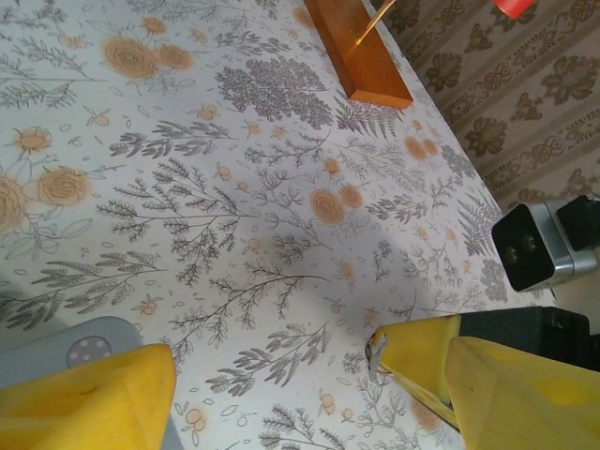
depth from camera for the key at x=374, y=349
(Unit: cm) Estimated at 16.2 cm.
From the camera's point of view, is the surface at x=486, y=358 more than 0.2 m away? Nope
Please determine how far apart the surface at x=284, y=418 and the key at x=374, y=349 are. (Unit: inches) 4.9 in or so.
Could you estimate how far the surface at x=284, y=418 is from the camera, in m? I'd say 0.250 m.
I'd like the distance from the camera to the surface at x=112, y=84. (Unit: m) About 0.293 m from the camera.
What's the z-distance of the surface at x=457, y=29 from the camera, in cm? Depth: 61.5 cm.
